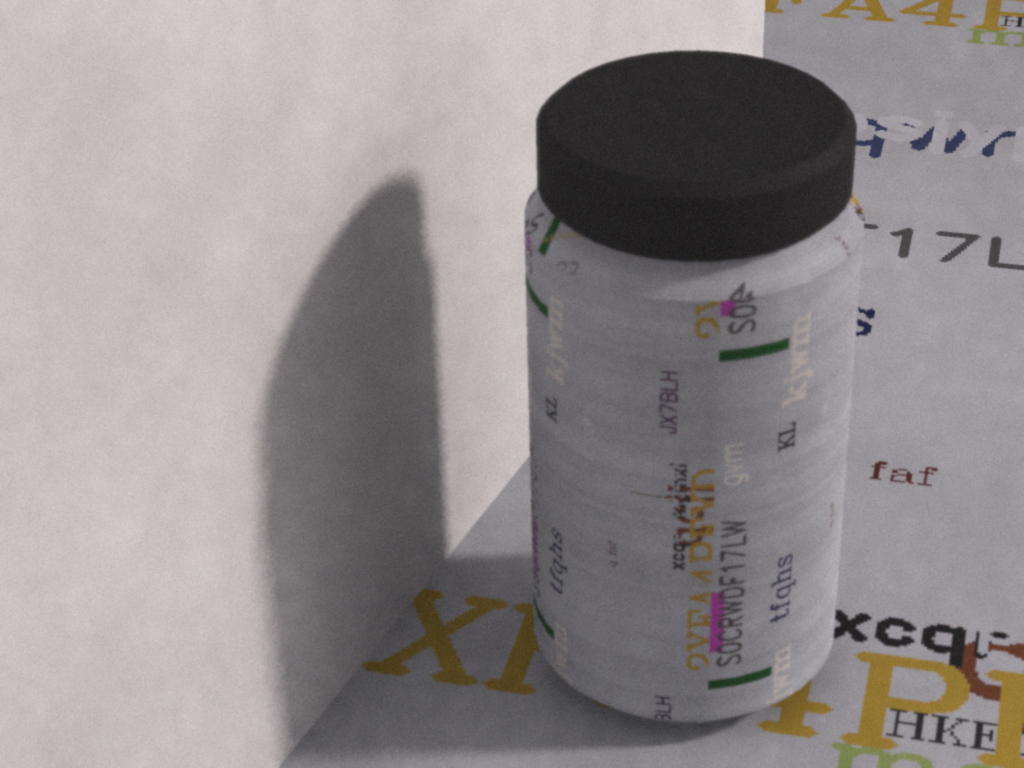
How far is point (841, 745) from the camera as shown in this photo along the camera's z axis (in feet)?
1.35

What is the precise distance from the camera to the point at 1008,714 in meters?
0.42

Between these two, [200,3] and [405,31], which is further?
[405,31]

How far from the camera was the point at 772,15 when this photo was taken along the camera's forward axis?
0.70 metres

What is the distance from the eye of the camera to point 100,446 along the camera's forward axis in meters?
0.33

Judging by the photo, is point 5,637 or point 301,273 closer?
point 5,637

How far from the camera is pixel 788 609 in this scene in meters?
0.40

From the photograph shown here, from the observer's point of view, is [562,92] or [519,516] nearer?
[562,92]

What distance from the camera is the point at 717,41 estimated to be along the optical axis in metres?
0.55

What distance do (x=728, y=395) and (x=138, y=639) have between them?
107 mm

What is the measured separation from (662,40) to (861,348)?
0.295ft

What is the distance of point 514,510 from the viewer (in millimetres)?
477

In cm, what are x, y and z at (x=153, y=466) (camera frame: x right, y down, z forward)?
(-5.7, 1.3, 34.5)

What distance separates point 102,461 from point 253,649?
72 mm

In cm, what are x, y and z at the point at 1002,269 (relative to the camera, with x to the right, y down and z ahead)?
(12.7, -3.0, 56.0)

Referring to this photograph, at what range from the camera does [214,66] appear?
1.099 feet

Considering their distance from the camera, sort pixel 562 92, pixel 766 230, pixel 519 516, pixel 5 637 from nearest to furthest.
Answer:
pixel 5 637, pixel 766 230, pixel 562 92, pixel 519 516

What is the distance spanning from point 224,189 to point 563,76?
136mm

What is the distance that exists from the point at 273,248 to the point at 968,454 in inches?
7.70

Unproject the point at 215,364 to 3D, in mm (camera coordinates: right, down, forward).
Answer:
(-49, -3, 355)

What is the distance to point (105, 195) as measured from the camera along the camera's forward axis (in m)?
0.32

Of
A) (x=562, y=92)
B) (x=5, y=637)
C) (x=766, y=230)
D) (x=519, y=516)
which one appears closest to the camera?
(x=5, y=637)

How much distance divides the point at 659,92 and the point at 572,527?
0.266ft
